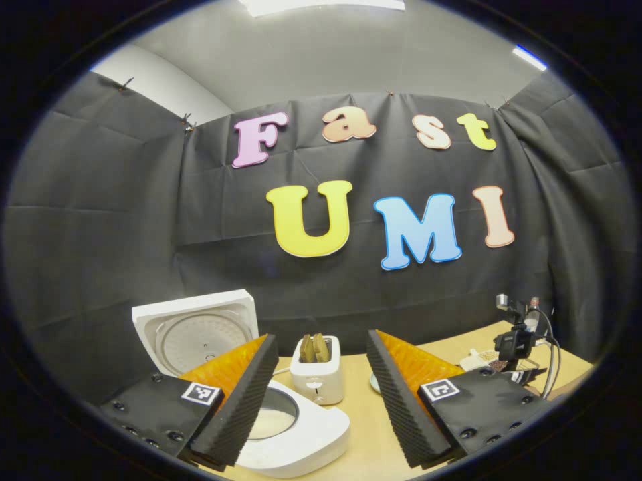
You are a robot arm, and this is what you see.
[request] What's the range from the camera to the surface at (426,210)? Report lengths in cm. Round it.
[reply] 79 cm
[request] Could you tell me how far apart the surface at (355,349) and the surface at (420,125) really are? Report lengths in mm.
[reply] 1199 mm
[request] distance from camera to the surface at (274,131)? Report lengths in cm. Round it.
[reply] 91 cm
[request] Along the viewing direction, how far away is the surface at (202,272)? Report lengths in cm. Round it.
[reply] 88 cm
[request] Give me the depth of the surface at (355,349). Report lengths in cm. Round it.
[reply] 81 cm
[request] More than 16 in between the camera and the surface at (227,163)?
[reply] yes
